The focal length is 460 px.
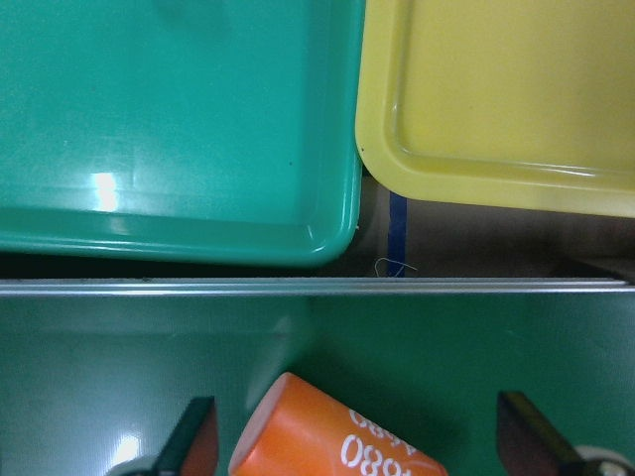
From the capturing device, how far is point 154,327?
20.1cm

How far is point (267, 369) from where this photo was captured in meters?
0.204

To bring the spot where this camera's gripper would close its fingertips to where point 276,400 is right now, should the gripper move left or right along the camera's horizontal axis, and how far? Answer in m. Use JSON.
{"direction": "left", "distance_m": 0.029}

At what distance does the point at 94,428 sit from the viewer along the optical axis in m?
0.206

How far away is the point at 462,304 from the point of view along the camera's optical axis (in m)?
0.202

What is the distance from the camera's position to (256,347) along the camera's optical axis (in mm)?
203

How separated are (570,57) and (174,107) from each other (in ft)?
0.726

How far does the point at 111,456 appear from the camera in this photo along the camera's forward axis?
0.682 ft

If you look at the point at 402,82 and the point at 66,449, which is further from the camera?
the point at 402,82

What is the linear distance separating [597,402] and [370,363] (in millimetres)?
106

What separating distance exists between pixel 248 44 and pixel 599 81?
0.644 ft

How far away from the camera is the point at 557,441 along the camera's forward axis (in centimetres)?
11.3

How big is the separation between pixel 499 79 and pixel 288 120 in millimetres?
119

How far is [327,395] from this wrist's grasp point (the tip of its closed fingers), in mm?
48

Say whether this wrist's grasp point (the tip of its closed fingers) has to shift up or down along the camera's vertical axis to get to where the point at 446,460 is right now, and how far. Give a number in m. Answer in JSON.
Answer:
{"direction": "down", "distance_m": 0.044}

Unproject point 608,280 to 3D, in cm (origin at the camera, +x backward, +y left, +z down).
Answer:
(-22.0, -13.9, 1.9)

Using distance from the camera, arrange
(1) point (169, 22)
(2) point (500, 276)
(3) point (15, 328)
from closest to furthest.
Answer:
(3) point (15, 328)
(1) point (169, 22)
(2) point (500, 276)

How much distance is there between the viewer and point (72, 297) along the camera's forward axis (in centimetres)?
19.9

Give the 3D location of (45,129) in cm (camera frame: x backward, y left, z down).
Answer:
(-25.6, 15.3, -6.1)

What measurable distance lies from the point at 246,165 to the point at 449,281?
0.128 m

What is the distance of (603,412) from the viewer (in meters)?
0.210

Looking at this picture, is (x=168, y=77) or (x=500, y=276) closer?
(x=168, y=77)

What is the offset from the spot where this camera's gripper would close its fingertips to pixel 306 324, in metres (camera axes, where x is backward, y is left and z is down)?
(-0.042, 0.018, -0.020)

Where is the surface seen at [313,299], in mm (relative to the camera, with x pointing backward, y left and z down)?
(-201, 2, 26)

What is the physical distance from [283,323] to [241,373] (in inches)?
1.16

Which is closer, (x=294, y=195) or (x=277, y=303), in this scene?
(x=277, y=303)

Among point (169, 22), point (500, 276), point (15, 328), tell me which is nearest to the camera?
point (15, 328)
